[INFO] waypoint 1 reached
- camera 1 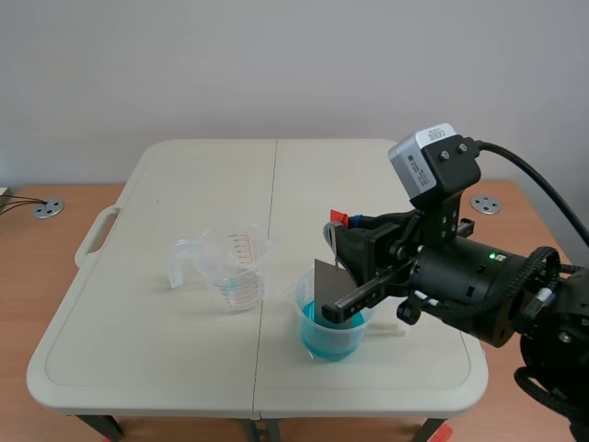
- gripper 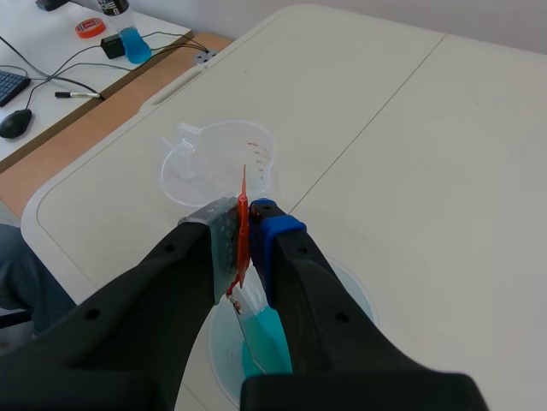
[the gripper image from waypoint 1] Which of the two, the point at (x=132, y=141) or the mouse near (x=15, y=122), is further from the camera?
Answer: the mouse near (x=15, y=122)
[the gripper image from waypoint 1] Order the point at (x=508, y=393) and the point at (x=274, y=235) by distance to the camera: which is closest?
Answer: the point at (x=274, y=235)
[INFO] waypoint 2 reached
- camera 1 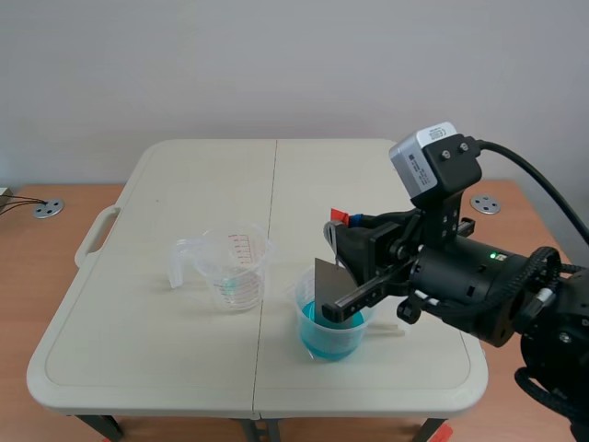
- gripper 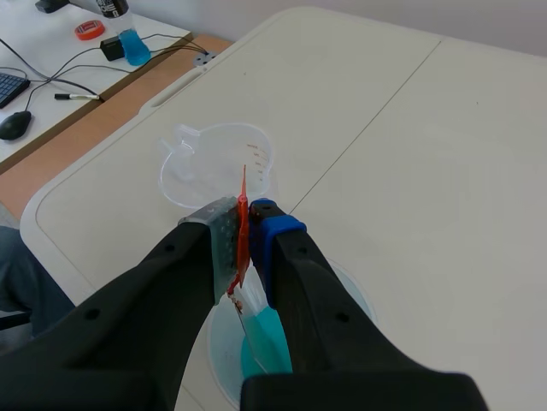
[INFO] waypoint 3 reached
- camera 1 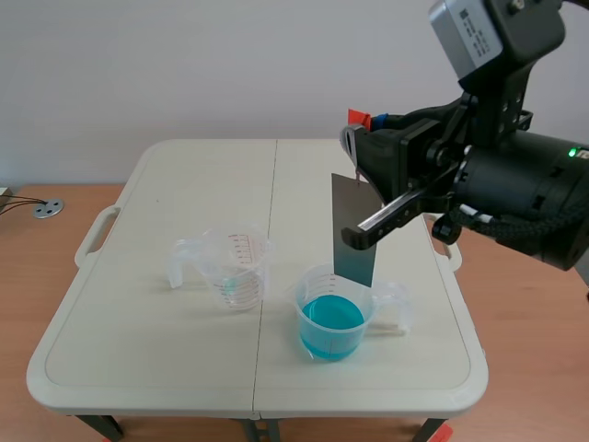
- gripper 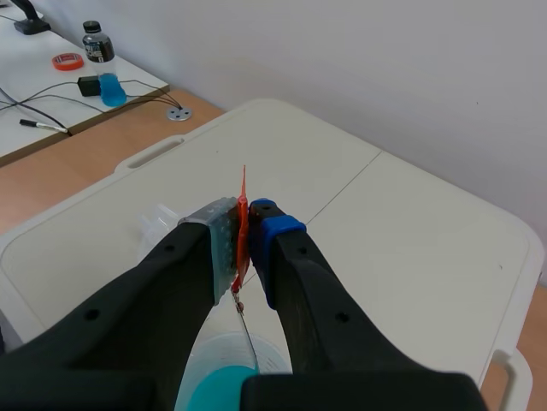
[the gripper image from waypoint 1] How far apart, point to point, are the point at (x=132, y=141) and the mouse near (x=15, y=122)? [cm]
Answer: roughly 64.0 centimetres
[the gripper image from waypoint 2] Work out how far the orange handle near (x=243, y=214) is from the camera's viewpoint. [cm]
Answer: roughly 12.4 centimetres
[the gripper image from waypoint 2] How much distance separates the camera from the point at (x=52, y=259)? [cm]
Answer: roughly 33.3 centimetres
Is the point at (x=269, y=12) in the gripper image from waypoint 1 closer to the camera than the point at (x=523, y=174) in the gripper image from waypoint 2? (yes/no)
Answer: no
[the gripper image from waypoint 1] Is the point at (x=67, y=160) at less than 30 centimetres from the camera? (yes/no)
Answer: no
